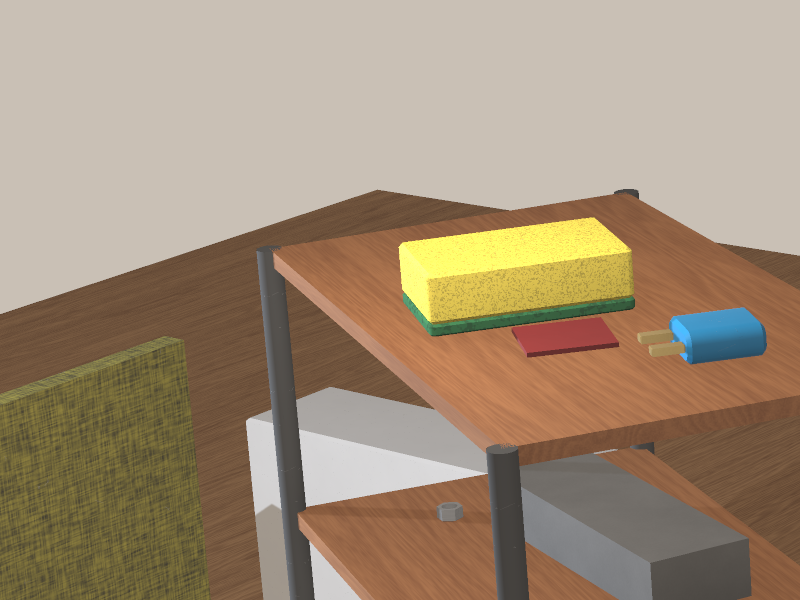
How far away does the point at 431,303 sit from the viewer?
1.551 m

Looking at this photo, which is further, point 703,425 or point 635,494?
point 635,494

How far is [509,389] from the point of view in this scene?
1465 mm

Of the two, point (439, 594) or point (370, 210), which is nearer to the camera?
point (439, 594)

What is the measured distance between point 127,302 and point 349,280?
18.204 ft

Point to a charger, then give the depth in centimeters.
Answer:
(709, 336), 147.3 centimeters

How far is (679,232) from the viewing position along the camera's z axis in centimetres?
170.9

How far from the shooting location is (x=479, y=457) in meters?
3.885

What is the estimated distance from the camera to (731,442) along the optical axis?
5909 millimetres

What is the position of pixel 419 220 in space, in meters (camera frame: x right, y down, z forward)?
(0.048, -0.195, 7.688)

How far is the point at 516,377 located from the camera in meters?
1.482

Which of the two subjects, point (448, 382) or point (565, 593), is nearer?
point (448, 382)

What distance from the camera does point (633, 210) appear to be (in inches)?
69.38

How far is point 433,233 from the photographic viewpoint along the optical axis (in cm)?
174.9

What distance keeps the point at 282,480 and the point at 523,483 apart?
15.3cm

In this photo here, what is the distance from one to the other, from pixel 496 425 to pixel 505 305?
15.3 cm

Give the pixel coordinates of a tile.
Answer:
[564,337]

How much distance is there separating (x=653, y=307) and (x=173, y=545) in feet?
2.443

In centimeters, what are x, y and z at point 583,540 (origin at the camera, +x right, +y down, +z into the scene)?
(9.6, 12.6, 164.1)
